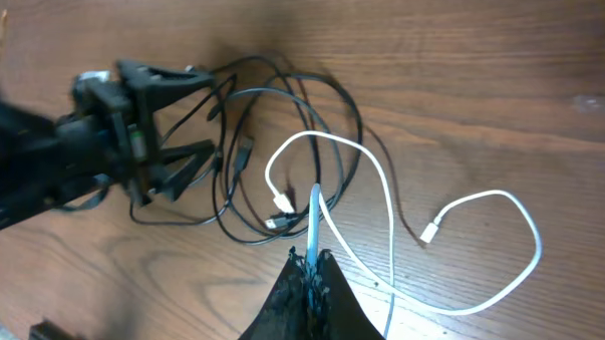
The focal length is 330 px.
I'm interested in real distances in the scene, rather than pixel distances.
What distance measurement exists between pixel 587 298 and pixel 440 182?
13.6 centimetres

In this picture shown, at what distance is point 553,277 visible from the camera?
0.26m

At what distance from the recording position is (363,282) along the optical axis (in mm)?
330

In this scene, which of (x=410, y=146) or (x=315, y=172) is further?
(x=315, y=172)

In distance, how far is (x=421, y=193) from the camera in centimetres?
30.9

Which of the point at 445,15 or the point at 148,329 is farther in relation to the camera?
the point at 148,329

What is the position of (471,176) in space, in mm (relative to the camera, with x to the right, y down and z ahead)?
(151, 5, 291)

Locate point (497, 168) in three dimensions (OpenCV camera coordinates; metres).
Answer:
(0.170, -0.001, 0.281)

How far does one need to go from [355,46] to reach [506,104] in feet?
0.52

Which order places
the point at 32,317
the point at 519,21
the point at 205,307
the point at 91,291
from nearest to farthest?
1. the point at 519,21
2. the point at 205,307
3. the point at 91,291
4. the point at 32,317

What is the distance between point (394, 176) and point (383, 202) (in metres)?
0.03

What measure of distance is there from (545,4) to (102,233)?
642 mm

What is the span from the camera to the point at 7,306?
2.151 feet

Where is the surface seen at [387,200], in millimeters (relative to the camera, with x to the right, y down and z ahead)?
(85, 30, 323)

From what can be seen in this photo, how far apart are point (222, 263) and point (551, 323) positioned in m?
0.34

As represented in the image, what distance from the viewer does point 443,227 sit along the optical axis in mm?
298

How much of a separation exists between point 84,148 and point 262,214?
201 mm

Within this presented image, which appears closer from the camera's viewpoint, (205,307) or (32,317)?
(205,307)

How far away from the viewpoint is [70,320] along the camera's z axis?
0.56m

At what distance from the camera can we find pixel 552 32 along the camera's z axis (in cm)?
26.8

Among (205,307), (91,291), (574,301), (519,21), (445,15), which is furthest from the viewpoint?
(91,291)

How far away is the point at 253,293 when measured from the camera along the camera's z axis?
1.279ft

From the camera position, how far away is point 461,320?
0.29 m
